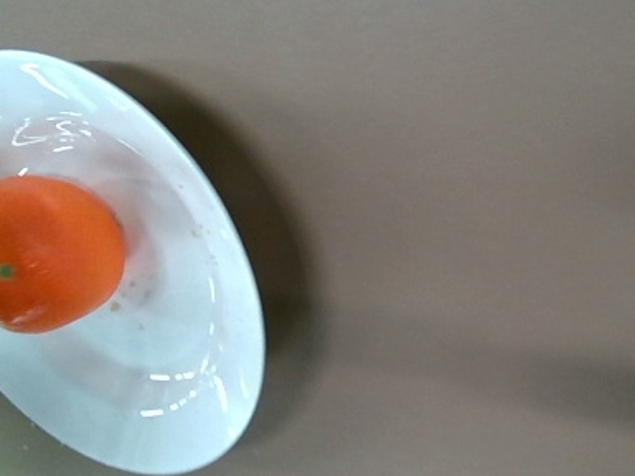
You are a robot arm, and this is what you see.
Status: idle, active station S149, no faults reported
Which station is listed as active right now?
Station S149

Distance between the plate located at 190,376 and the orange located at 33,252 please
~0.095 m

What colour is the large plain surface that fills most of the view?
The surface is a greyish brown.

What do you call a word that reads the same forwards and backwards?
A word that reads the same both ways is called a palindrome.

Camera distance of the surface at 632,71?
~0.202 m

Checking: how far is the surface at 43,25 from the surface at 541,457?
~0.303 m

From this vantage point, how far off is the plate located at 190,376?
~0.332 m

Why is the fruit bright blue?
It isn't blue, it's orange

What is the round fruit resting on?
A plate

